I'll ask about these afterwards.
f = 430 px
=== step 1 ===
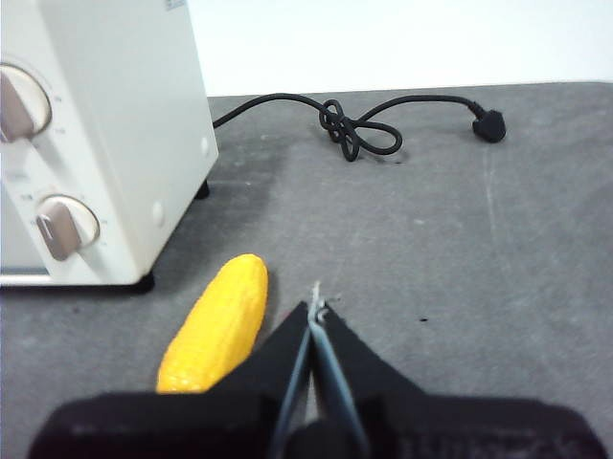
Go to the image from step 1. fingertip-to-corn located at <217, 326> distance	12.5 cm
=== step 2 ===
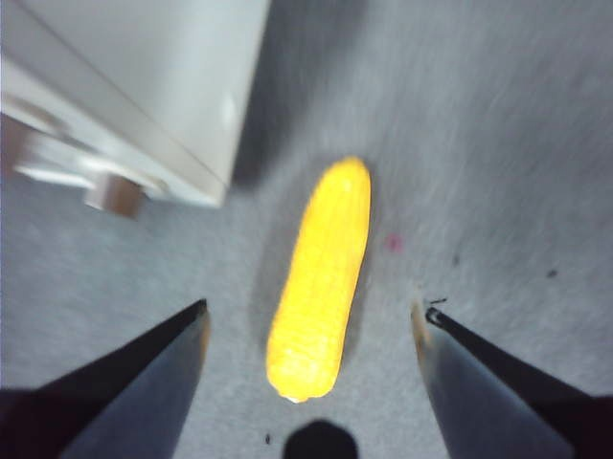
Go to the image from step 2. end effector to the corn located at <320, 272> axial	8.7 cm
